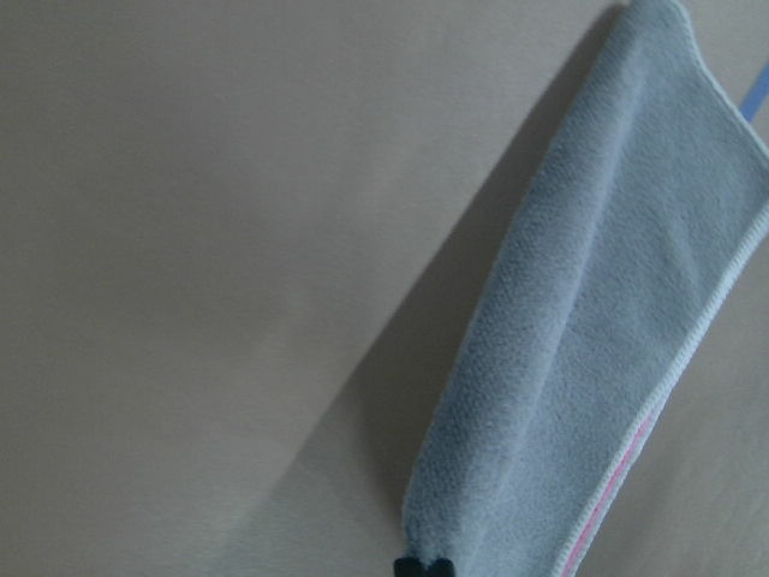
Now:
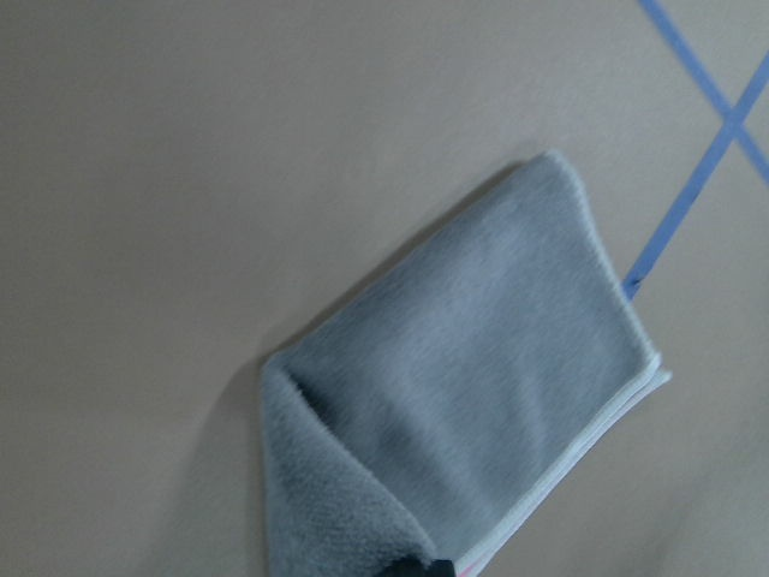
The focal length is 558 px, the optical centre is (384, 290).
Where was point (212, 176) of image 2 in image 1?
[268, 59]
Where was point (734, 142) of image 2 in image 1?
out of view
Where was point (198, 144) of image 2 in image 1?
[253, 25]
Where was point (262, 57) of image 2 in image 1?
out of view
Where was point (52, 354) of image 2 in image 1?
[114, 243]
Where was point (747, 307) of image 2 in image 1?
out of view
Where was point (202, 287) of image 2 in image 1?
[262, 177]
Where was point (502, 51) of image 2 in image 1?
out of view
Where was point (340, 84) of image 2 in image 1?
out of view
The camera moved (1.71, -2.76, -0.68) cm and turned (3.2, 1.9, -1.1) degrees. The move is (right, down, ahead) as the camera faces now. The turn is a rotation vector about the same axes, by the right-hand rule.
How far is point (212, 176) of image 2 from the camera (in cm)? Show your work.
Match in image 1: (268, 59)
Lens distortion: small
With the camera's turn undone = (268, 59) rotated by (-3.2, -1.9, 1.1) degrees = (255, 91)
Parallax in y = 91 - 176 = -85 px
Pixels from centre = 91 - 290 = -199 px
Depth = (focal length × move down - pixels from centre × move ahead) / parallax = (558 × (-2.76) - (-199) × (-0.68)) / (-85) = (-1540.08 - 135.32) / (-85) = -1675.4 / (-85) = 19.7 cm
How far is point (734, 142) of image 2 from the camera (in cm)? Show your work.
Match in image 1: out of view, so can't triangulate
Depth by eye ≈ 28.9 cm
